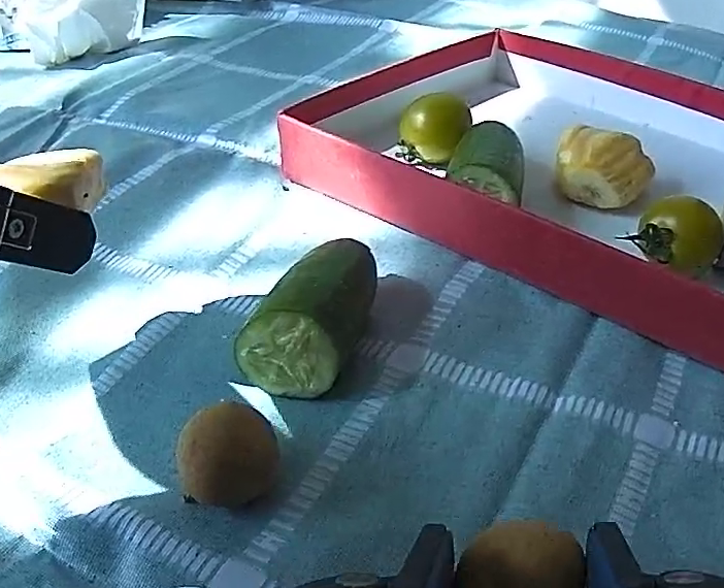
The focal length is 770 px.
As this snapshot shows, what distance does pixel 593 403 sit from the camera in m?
0.245

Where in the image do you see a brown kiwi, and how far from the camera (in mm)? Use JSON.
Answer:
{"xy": [520, 580], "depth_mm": 124}

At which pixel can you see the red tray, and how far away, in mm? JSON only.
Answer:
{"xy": [627, 299], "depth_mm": 266}

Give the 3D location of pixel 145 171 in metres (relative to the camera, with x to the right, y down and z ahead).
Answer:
(-0.113, -0.063, 0.388)

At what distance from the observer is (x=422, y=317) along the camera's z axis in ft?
0.944

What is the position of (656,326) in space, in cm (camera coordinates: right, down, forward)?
(10.5, 1.1, 26.2)

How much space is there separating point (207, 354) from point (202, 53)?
0.333 metres

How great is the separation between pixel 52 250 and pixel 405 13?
18.62 inches

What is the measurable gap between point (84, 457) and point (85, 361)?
1.91 inches

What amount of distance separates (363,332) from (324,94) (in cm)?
15.7

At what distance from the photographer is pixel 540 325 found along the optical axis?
282 mm

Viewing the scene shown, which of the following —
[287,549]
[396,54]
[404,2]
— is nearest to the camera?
[287,549]

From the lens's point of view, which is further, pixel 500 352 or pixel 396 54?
pixel 396 54

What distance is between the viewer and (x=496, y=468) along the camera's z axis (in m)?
0.227

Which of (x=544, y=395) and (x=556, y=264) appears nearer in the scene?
(x=544, y=395)

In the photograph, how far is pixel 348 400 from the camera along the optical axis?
0.839 ft

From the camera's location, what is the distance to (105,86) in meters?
0.501

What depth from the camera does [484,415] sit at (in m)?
0.246

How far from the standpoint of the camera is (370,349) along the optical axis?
0.907ft
